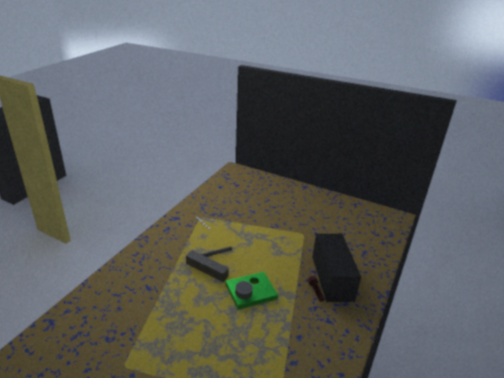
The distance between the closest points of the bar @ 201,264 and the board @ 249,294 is 0.4 inches.
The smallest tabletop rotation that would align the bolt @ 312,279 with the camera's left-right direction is 77 degrees.
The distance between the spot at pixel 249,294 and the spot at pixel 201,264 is 5.0 inches.
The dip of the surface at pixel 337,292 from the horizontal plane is 90 degrees.
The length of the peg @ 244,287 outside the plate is 0.6 inches.
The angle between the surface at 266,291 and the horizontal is 1 degree.
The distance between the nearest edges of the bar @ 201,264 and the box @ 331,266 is 7.3 inches.
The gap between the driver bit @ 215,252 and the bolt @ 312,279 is 7.0 inches.
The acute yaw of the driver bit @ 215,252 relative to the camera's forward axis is 63 degrees.
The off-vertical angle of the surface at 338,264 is 90 degrees.
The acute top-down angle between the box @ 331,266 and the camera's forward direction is 7 degrees.
